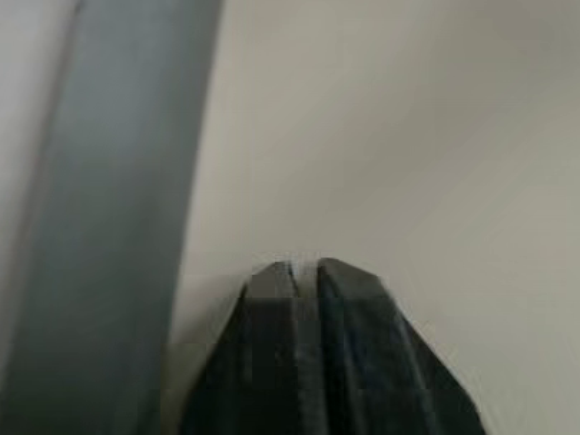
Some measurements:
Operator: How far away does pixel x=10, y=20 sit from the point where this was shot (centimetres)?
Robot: 11.3cm
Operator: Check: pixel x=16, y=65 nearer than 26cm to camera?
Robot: yes
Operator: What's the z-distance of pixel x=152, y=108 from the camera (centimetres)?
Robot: 10.1cm
